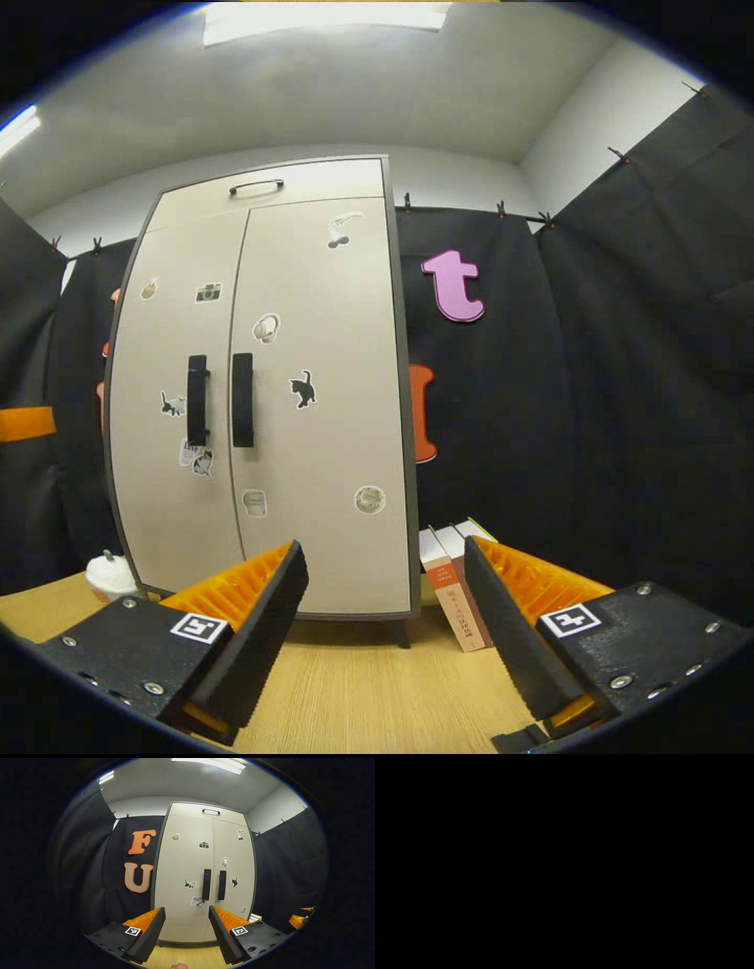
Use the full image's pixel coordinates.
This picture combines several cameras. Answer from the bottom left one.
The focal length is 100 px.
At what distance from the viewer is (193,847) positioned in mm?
427

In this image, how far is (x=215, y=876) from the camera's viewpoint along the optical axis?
0.400 m

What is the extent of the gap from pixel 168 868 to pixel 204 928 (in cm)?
37.6

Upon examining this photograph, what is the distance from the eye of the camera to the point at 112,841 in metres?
0.750

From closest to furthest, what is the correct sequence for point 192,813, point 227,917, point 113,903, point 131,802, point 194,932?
point 227,917, point 194,932, point 192,813, point 113,903, point 131,802

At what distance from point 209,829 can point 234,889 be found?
36.3 centimetres

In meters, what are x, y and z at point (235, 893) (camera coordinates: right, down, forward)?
(0.233, 0.152, 0.384)

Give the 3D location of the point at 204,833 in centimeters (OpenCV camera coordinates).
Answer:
(9.0, -18.3, 44.7)

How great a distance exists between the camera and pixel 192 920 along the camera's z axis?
1.176 feet

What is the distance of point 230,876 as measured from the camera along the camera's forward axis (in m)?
0.407

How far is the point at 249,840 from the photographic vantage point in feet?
1.427

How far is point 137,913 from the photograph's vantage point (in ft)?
2.464

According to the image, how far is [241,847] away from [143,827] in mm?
992

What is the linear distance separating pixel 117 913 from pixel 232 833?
1.343m

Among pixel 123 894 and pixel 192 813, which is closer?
pixel 192 813

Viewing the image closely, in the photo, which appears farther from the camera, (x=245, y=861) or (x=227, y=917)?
(x=245, y=861)

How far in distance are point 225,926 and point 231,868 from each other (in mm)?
382

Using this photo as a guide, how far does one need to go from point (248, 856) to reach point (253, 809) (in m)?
2.090

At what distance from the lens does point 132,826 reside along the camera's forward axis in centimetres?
89.0

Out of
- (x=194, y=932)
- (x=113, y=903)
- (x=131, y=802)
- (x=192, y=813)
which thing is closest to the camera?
(x=194, y=932)

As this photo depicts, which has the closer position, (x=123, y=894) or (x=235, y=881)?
(x=235, y=881)

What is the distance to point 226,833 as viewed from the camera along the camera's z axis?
458mm

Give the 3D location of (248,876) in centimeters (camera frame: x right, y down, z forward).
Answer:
(30.8, 6.5, 39.4)
